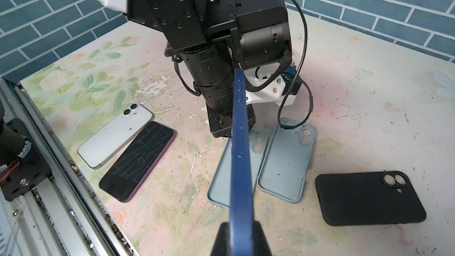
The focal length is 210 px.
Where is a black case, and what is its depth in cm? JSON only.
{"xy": [367, 198], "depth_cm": 33.1}
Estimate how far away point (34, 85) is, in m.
0.554
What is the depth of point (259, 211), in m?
0.339
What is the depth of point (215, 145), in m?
0.413
